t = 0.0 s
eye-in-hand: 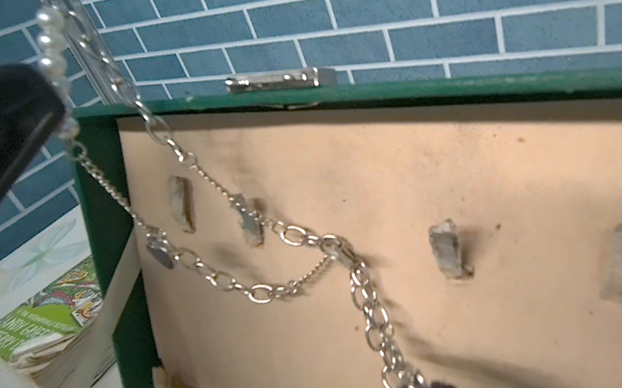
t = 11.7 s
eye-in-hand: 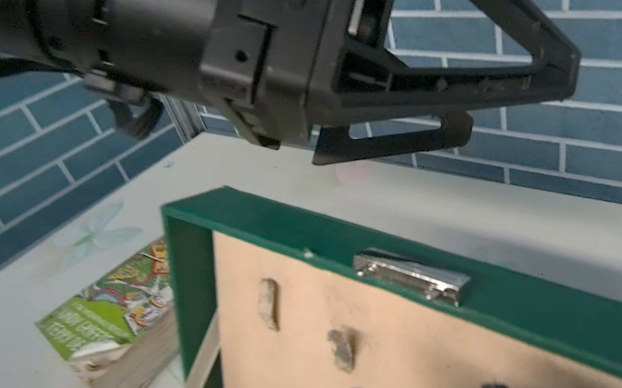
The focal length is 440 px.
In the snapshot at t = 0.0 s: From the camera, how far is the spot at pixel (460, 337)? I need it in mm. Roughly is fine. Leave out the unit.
126
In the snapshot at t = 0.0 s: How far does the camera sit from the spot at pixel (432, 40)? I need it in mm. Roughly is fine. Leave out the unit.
442
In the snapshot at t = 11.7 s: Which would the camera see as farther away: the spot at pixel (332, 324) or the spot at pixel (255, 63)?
spot at pixel (332, 324)
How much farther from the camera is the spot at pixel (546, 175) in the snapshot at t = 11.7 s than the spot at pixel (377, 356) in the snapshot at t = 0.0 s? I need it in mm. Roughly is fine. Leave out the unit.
296
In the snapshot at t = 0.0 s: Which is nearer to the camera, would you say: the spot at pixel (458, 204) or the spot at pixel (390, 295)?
spot at pixel (458, 204)
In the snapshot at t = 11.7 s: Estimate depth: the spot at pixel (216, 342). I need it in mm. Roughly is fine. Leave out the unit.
219
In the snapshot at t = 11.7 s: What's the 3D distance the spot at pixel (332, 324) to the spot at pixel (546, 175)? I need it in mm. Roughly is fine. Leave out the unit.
378
